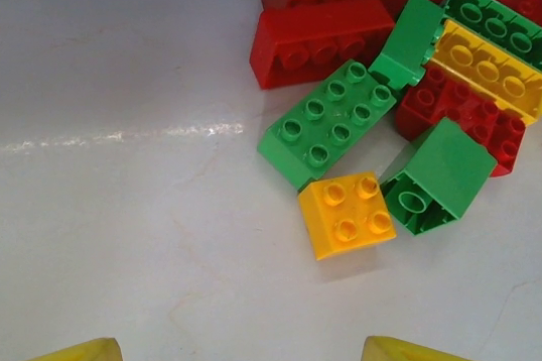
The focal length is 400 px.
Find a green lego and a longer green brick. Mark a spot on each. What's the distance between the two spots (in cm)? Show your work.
Green lego: pixel (305, 142), depth: about 17.4 cm
Longer green brick: pixel (489, 18), depth: about 22.5 cm
Offset across the image: about 14.0 cm
Depth offset = 22.5 - 17.4 = 5.1 cm
Distance = sqrt(offset across the image^2 + depth offset^2) = sqrt(14.0^2 + 5.1^2) = 14.9 cm
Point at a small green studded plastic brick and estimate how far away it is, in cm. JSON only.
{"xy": [408, 49], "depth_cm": 18.6}
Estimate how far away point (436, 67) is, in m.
0.197
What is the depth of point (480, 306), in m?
0.187
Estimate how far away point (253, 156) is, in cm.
19.0
